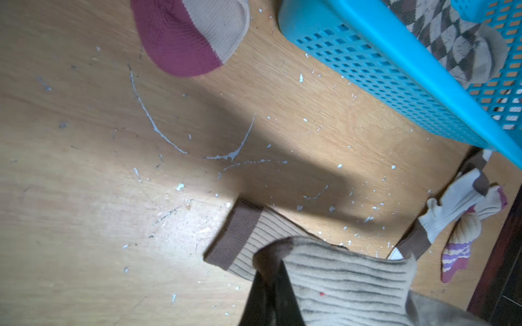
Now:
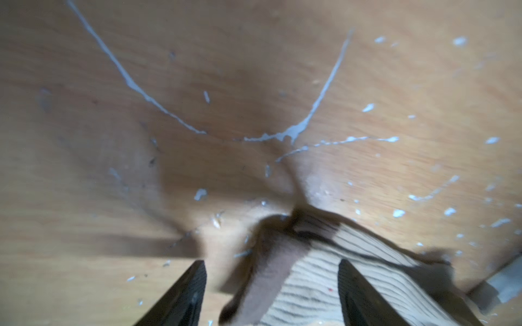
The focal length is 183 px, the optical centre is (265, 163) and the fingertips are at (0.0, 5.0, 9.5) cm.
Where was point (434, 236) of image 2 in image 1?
[328, 227]
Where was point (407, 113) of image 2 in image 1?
[289, 149]
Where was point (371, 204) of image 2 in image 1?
[281, 200]
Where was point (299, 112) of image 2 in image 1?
[234, 146]
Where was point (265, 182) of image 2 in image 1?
[217, 182]
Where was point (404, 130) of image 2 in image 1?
[290, 158]
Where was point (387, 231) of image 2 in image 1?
[295, 220]
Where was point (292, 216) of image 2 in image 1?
[234, 202]
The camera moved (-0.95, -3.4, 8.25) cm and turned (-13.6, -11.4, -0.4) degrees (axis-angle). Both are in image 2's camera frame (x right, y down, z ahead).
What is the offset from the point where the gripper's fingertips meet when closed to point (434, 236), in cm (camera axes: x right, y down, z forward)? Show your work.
Match in image 1: (328, 227)
Lens distortion: small
Without the rotation = (328, 227) rotated by (13.6, 11.4, 0.4) degrees = (367, 185)
Shift in x = 367 - 434 = -67 px
Pixels from centre = 367 - 265 = 102 px
Depth = (focal length × move right - pixels from centre × move ahead) / shift = (183 × (-0.95) - 102 × 8.25) / (-67) = (-173.85 - 841.5) / (-67) = -1015.35 / (-67) = 15.2 cm
Right of the camera ≈ 14.1 cm
Down from the camera ≈ 5.7 cm
Offset = (right, down, depth) - fingertips = (14.1, 5.7, 15.2) - (0.0, 5.0, 9.5) = (14.1, 0.7, 5.7) cm
Between the fingers? no
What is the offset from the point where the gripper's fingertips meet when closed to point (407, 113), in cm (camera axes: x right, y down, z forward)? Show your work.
Match in image 1: (289, 149)
Lens distortion: small
Without the rotation = (289, 149) rotated by (13.6, 11.4, 0.4) degrees = (330, 102)
Shift in x = 330 - 407 = -77 px
Pixels from centre = 330 - 265 = 65 px
Depth = (focal length × move right - pixels from centre × move ahead) / shift = (183 × (-0.95) - 65 × 8.25) / (-77) = (-173.85 - 536.25) / (-77) = -710.1 / (-77) = 9.2 cm
Right of the camera = (x - centre x) × depth / focal length = (407 - 265) × 9.2 / 183 = 7.1 cm
Down from the camera = (y - centre y) × depth / focal length = (113 - 163) × 9.2 / 183 = -2.5 cm
Offset = (right, down, depth) - fingertips = (7.1, -2.5, 9.2) - (0.0, 5.0, 9.5) = (7.1, -7.5, -0.3) cm
Between the fingers? no
